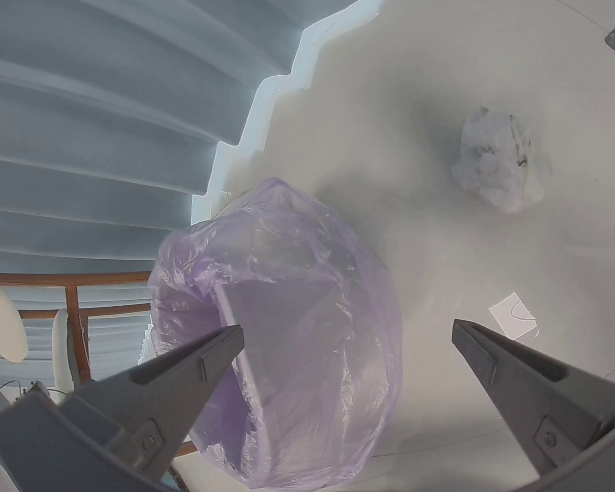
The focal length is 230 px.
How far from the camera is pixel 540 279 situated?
17.3 cm

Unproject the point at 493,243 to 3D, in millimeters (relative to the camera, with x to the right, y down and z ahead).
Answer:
(216, 3, 211)

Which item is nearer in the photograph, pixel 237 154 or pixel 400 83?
pixel 400 83

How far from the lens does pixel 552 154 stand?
152mm

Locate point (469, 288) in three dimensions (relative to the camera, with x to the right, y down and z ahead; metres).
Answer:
(0.194, 0.057, 0.232)

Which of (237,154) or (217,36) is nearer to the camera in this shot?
(217,36)

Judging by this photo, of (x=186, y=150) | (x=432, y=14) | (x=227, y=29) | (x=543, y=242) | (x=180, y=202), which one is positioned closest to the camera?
(x=543, y=242)

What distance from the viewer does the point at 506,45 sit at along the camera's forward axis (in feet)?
0.53

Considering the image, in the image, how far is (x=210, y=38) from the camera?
13.27 inches

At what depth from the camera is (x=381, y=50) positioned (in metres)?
0.30

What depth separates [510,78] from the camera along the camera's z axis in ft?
0.56

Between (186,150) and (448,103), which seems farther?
(186,150)

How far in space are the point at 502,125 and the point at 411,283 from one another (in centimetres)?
21.9

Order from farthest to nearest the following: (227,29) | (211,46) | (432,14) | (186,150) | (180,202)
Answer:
(180,202), (186,150), (211,46), (227,29), (432,14)

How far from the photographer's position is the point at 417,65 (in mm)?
261

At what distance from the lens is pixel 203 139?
0.58m

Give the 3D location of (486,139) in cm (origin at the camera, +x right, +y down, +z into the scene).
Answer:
(16.7, -9.8, 15.7)

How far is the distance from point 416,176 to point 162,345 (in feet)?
1.28

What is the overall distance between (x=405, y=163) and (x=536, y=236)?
0.647 feet

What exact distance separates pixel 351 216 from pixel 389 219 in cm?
6.6

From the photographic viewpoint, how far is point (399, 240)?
0.974 feet

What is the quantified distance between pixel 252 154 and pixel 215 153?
0.15m

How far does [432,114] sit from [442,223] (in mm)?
158
